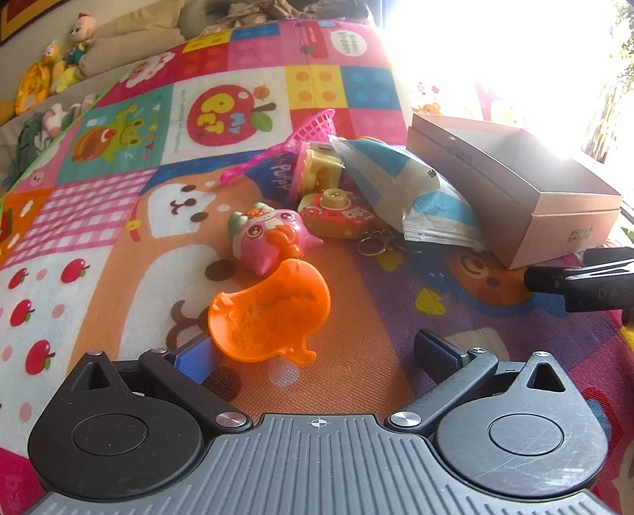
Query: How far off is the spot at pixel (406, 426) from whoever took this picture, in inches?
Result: 2.3in
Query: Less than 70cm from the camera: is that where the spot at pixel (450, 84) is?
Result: yes
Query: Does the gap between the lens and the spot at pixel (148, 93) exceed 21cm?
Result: yes
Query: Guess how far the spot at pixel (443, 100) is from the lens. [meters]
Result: 0.484m
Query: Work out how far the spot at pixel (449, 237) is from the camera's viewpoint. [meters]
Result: 0.185m
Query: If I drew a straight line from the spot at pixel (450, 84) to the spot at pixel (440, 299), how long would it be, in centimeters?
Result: 53.3cm
